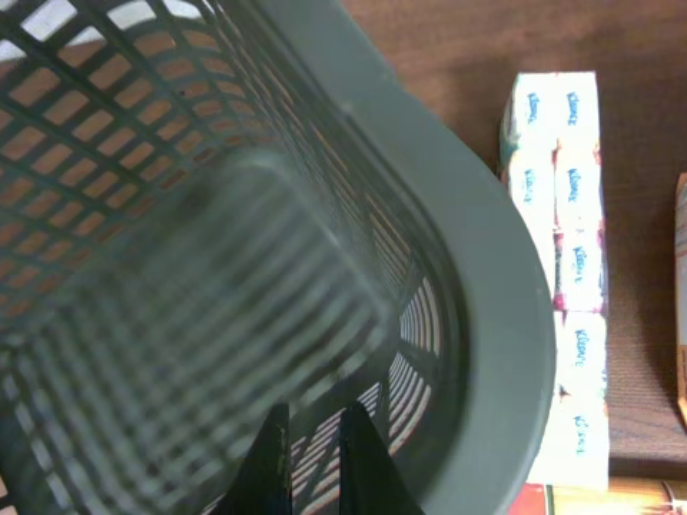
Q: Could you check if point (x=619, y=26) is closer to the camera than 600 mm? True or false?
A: true
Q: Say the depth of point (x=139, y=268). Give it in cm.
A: 41.2 cm
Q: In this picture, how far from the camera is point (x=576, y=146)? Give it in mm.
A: 314 mm
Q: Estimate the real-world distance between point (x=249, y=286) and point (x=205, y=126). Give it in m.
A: 0.136 m
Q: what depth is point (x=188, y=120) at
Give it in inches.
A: 13.8 in
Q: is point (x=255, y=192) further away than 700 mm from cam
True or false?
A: false
